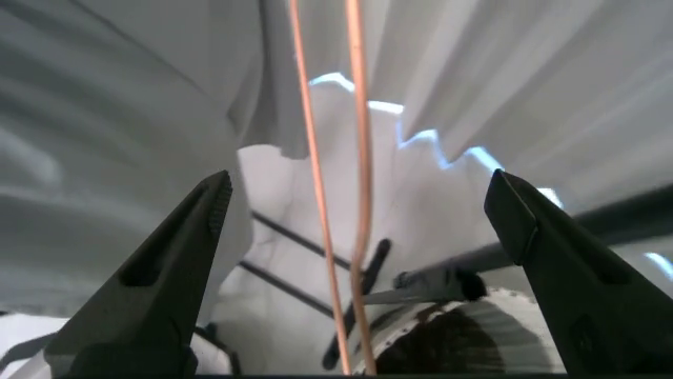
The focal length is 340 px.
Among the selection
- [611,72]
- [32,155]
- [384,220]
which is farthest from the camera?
[384,220]

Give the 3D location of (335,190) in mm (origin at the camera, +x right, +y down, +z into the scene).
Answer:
(3, 2, 1100)

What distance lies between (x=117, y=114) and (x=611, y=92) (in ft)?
2.883

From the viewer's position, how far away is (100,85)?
240mm

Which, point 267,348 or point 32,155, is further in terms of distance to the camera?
point 267,348

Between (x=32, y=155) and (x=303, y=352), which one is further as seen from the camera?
(x=303, y=352)

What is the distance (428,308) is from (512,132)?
63.7 cm

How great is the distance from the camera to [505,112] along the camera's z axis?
2.876 feet

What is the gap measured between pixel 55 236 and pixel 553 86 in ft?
2.977

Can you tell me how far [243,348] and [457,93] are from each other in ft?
3.003

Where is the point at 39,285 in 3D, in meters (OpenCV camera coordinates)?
(-0.207, 0.067, 0.234)

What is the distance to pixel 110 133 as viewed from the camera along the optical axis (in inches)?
9.91

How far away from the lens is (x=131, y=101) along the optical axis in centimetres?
26.9

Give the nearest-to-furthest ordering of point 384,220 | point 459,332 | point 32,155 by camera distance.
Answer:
point 32,155, point 459,332, point 384,220

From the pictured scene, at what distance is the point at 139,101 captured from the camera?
27.6 cm

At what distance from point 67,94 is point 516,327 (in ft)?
2.813

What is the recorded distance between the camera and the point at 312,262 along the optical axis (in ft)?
3.337

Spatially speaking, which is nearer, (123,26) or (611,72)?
(123,26)

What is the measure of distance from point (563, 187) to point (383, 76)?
0.658 metres

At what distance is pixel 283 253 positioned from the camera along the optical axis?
102.4cm

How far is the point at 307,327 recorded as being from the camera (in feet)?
3.166

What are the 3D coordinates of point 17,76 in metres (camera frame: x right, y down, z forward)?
(-0.179, -0.064, 0.189)

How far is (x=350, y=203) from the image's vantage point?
42.84 inches
